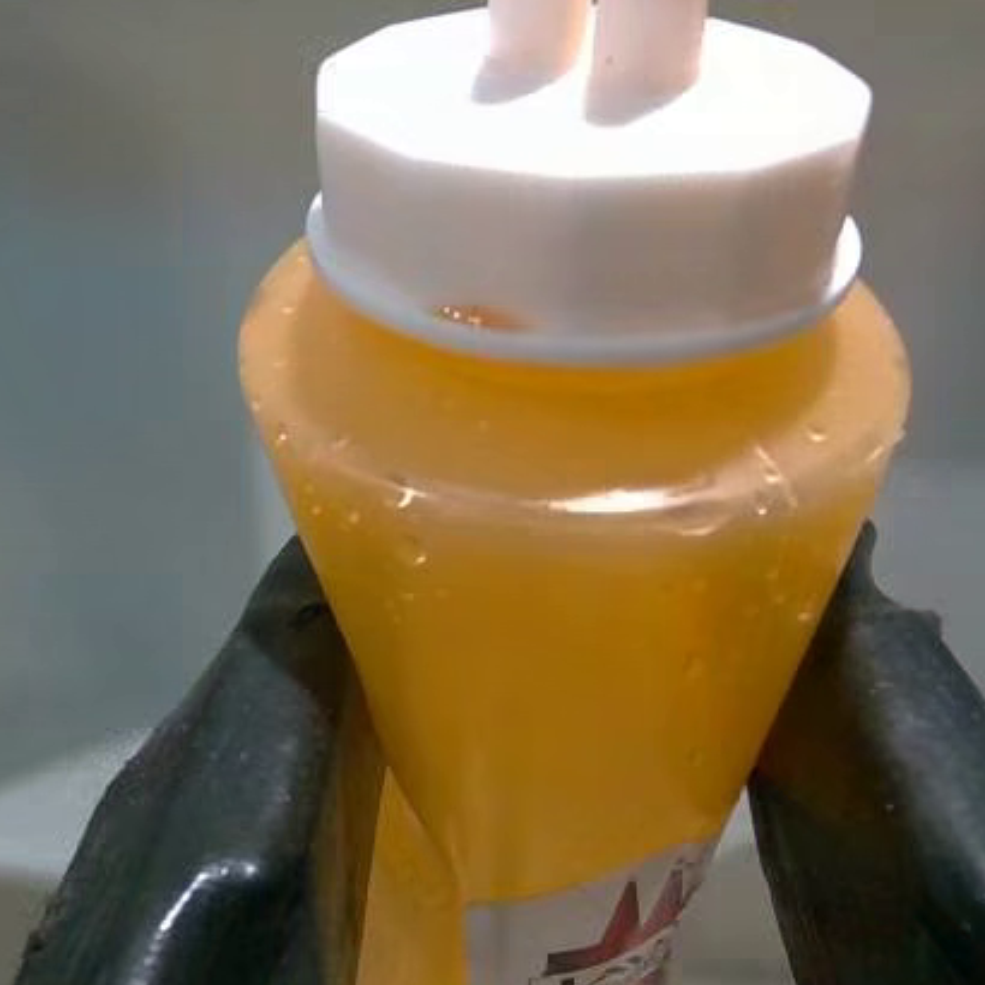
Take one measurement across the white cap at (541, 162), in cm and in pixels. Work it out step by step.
True size ≈ 3.4 cm
Edge pixels: (320, 162), (854, 162)
Size in the image = 854 - 320 = 534 px
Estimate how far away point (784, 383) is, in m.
0.063
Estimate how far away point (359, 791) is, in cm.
7.1
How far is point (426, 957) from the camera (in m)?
0.095
